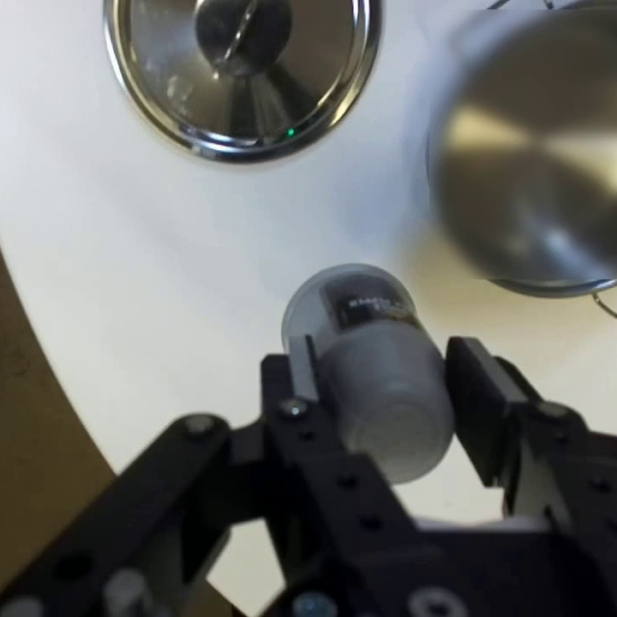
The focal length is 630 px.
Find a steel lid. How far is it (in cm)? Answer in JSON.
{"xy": [242, 95], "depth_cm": 24.5}
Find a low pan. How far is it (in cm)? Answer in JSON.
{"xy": [572, 146], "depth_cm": 23.9}
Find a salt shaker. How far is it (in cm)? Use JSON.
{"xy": [401, 403], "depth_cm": 15.4}
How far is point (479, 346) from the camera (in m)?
0.159
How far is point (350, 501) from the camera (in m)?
0.093
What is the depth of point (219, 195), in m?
0.266
